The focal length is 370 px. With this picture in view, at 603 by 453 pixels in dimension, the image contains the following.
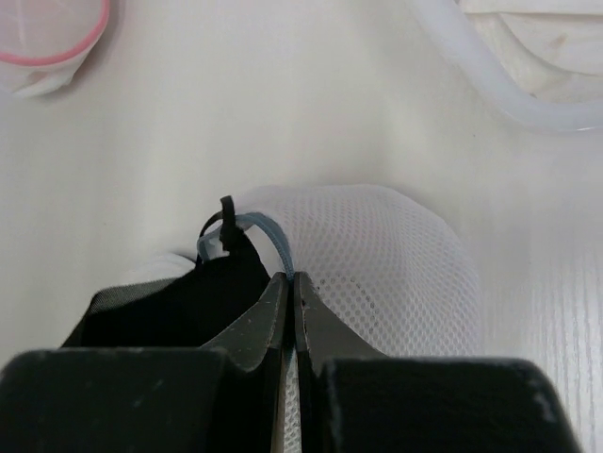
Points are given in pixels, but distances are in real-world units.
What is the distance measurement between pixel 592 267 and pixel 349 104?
7.94 inches

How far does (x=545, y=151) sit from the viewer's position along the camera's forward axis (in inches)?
9.43

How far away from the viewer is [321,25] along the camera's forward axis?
0.318 meters

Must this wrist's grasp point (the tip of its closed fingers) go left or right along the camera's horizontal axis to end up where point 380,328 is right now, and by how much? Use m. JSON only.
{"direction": "right", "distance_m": 0.038}

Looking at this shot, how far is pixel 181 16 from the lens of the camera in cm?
38.7

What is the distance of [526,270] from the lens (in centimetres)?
23.6

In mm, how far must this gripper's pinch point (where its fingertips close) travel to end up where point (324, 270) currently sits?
14

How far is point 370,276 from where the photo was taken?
163 millimetres

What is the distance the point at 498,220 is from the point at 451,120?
7.9 centimetres

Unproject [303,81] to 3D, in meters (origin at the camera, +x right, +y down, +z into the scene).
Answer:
(0.002, -0.128, 0.318)

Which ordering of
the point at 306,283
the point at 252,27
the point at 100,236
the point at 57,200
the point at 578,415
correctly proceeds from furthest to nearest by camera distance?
the point at 57,200
the point at 100,236
the point at 252,27
the point at 578,415
the point at 306,283

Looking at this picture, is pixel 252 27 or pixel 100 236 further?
pixel 100 236

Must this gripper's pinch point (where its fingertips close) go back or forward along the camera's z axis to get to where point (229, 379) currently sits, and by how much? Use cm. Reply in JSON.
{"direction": "back", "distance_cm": 11.4}

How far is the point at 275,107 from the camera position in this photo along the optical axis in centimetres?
32.6

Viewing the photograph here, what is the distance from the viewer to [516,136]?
24.7cm

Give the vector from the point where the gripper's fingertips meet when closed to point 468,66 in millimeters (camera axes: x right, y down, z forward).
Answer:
(80, -95, 18)

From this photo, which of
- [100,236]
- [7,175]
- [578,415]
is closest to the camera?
[578,415]

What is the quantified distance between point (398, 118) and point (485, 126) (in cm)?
6.2

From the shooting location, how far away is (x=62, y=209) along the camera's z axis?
428mm

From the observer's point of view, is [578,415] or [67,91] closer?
[578,415]

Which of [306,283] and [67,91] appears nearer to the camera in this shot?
[306,283]

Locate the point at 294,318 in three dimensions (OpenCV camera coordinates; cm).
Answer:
(-0.2, 2.4, 10.1)

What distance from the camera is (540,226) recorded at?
0.236 metres

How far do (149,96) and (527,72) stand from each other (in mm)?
347

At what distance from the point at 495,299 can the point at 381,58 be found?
200mm

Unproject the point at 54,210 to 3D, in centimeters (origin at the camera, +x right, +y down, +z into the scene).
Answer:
(-29.3, -2.2, 43.3)

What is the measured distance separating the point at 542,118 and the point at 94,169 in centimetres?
42.8
